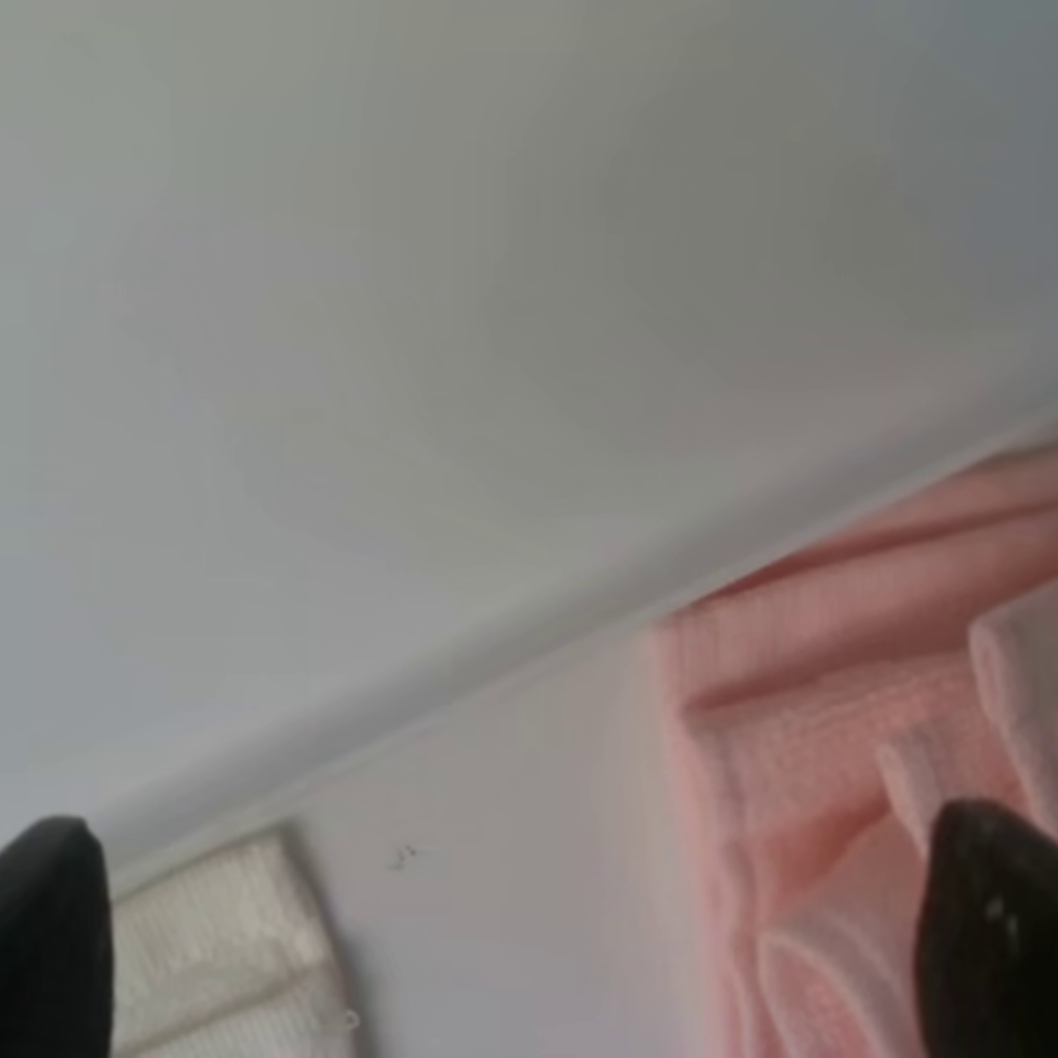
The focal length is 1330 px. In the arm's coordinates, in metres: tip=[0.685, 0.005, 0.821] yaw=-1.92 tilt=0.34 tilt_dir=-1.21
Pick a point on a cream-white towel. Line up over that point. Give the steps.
Cream-white towel: pixel (221, 948)
Where the gripper would land: (337, 630)
Gap right in the picture ≈ -0.019 m
Gap up in the picture ≈ -0.050 m
Picture right, in the arm's axes = (cos(yaw), sin(yaw)) = (cos(-1.92), sin(-1.92)) = (-0.342, -0.940)
Picture up, in the arm's axes = (-sin(yaw), cos(yaw)) = (0.940, -0.342)
Move = gap right × picture right + gap up × picture up = -0.019 × (-0.342, -0.940) + (-0.050) × (0.940, -0.342) = (-0.041, 0.035) m
Target = tip + move = (0.685, 0.005) + (-0.041, 0.035) = (0.644, 0.040) m
Length of the move = √((-0.041)² + 0.035²) = 0.054 m
Lined up to begin with (within 0.02 m)? 0.054 ≥ 0.02, so no
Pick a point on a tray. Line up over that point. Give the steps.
Tray: pixel (408, 331)
Where the gripper would land: (337, 630)
Gap right in the picture ≈ 0.011 m
Gap up in the picture ≈ 0.046 m
Picture right, in the arm's axes = (cos(yaw), sin(yaw)) = (cos(-1.92), sin(-1.92)) = (-0.342, -0.940)
Picture up, in the arm's axes = (-sin(yaw), cos(yaw)) = (0.940, -0.342)
Move = gap right × picture right + gap up × picture up = 0.011 × (-0.342, -0.940) + 0.046 × (0.940, -0.342) = (0.039, -0.026) m
Target = tip + move = (0.685, 0.005) + (0.039, -0.026) = (0.724, -0.021) m
Length of the move = √(0.039² + (-0.026)²) = 0.047 m
Lined up to begin with (within 0.02 m)? 0.047 ≥ 0.02, so no
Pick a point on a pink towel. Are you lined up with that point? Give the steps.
Pink towel: pixel (893, 706)
Where the gripper would land: (337, 630)
Gap right in the picture ≈ 0.091 m
Gap up in the picture ≈ -0.017 m
Picture right, in the arm's axes = (cos(yaw), sin(yaw)) = (cos(-1.92), sin(-1.92)) = (-0.342, -0.940)
Picture up, in the arm's axes = (-sin(yaw), cos(yaw)) = (0.940, -0.342)
Move = gap right × picture right + gap up × picture up = 0.091 × (-0.342, -0.940) + (-0.017) × (0.940, -0.342) = (-0.047, -0.080) m
Target = tip + move = (0.685, 0.005) + (-0.047, -0.080) = (0.638, -0.075) m
Length of the move = √((-0.047)² + (-0.080)²) = 0.093 m
Lined up (within 0.02 m)? 0.093 ≥ 0.02, so no
